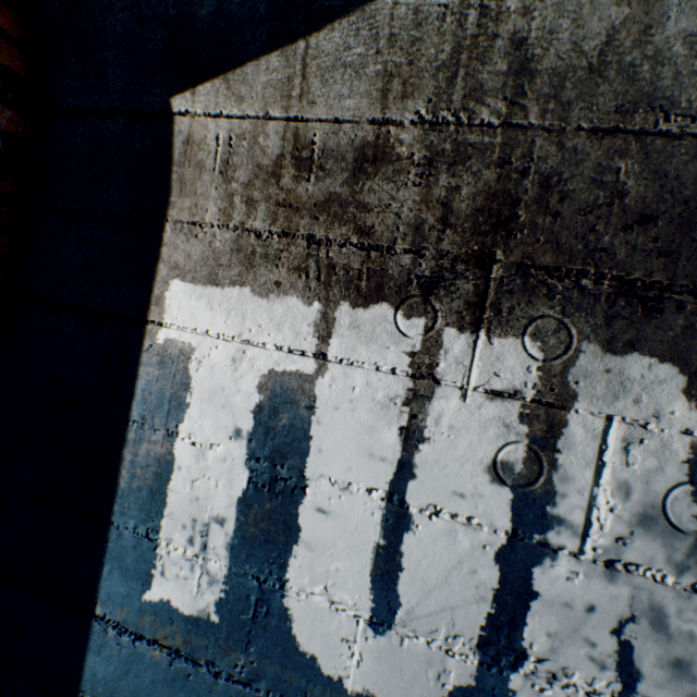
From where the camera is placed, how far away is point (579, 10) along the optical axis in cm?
81

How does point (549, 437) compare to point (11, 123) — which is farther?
point (11, 123)

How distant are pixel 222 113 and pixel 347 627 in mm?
1548

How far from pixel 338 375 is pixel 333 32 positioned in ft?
3.10

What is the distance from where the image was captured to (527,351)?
88 centimetres

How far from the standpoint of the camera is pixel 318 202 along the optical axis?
3.33 feet

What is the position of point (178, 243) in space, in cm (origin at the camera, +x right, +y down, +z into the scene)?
(-55, -34, 112)

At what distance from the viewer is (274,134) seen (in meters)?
1.04

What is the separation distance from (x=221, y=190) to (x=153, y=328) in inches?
19.4

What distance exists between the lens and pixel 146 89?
3.70 feet

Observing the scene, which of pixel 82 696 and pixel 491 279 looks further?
pixel 82 696

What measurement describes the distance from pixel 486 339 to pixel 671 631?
0.78 meters

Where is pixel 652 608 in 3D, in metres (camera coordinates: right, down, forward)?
(0.70, 0.60, 0.80)

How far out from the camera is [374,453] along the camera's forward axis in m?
0.96

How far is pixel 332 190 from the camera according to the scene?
100 centimetres

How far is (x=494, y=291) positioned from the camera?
900 millimetres

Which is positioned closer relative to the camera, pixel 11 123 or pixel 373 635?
pixel 373 635

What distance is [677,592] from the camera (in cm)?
79

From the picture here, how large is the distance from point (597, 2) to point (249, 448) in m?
1.41

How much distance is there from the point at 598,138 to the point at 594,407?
2.14ft

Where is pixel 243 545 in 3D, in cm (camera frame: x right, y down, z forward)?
(-31, 58, 104)
